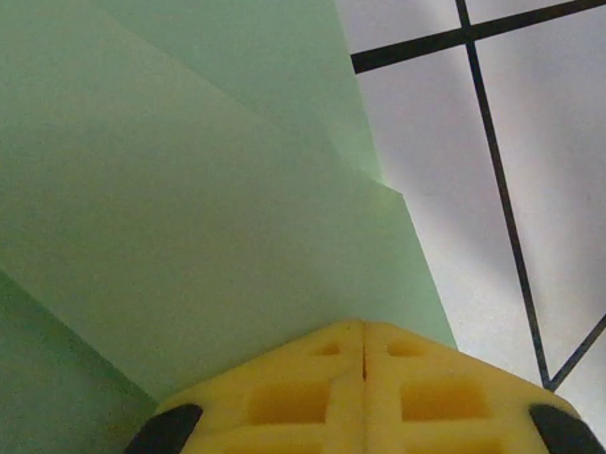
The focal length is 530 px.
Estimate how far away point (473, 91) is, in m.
0.129
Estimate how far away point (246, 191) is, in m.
0.083
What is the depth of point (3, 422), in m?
0.062
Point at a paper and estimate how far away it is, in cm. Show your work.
Pixel: (191, 241)
Edges: (59, 318), (212, 86)
Size in pixels = √((212 - 59)² + (318 - 86)²) = 278 px
True size ≈ 3.8 cm
Distance = focal length × true size / size in pixels = 530 × 3.8 / 278 = 7.2 cm
